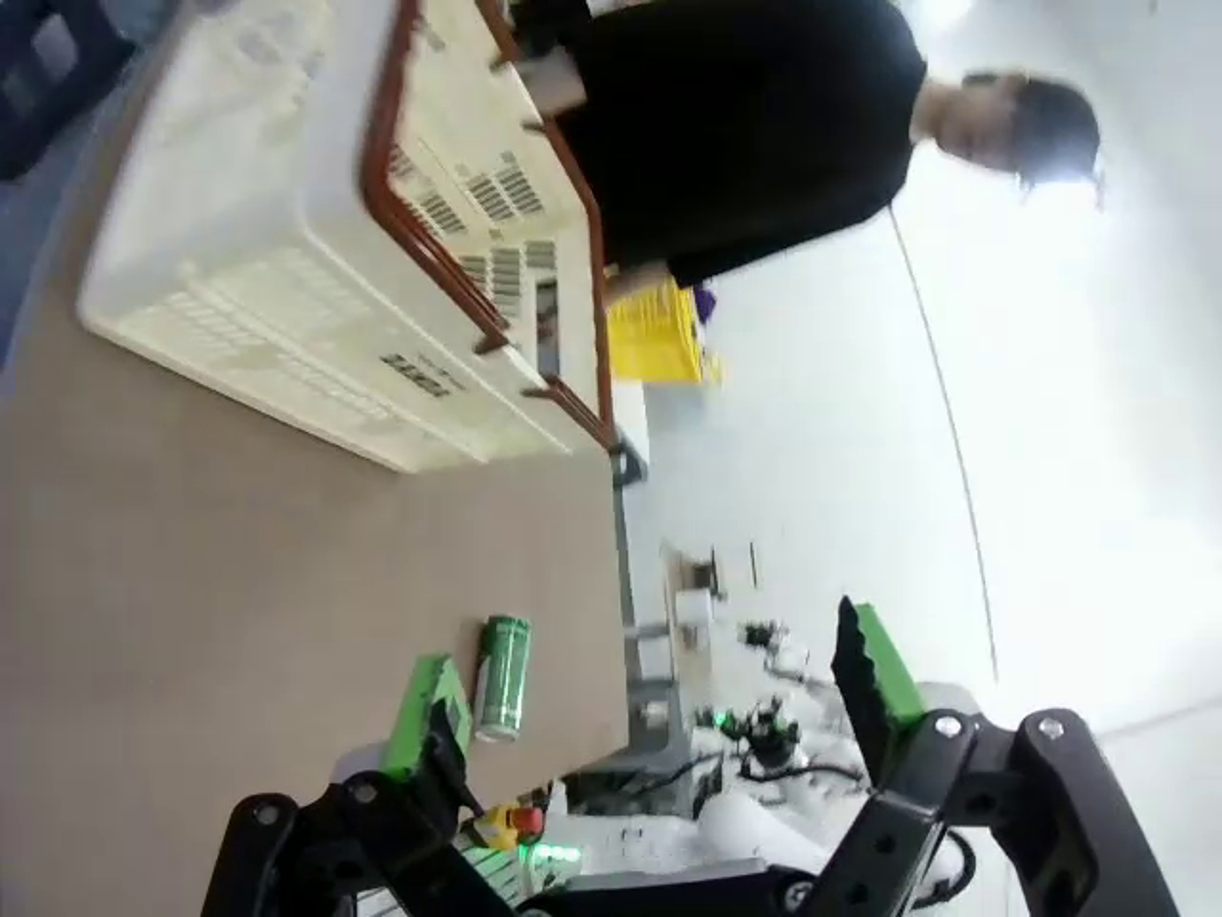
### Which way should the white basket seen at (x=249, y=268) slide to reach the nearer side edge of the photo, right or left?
Left

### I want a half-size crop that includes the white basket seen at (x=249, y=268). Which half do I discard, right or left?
Right

